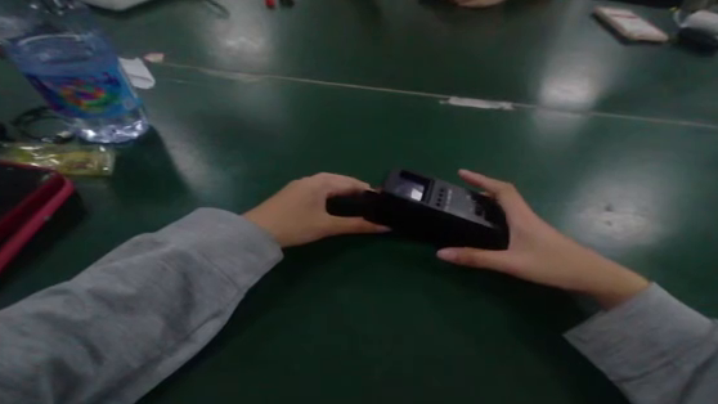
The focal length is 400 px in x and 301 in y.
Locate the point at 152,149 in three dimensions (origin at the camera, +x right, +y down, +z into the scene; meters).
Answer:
(-0.217, -0.068, 0.463)

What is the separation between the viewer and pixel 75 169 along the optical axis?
39.5 cm

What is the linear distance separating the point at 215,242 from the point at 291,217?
0.202ft

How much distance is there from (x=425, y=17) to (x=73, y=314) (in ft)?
3.38

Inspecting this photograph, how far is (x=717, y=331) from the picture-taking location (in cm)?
20.6

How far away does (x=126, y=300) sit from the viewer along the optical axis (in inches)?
9.13

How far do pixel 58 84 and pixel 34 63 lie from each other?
2.2cm

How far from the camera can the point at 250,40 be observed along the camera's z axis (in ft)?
2.81

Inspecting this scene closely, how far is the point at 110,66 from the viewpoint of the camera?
394 mm

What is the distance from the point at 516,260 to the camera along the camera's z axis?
0.27m

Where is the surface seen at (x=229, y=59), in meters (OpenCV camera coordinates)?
(-0.234, -0.336, 0.838)

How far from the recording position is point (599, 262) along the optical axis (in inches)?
10.06

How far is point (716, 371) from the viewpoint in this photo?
0.611ft

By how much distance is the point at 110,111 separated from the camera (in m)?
0.41

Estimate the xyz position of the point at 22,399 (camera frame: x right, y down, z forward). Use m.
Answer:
(-0.164, 0.127, 0.185)
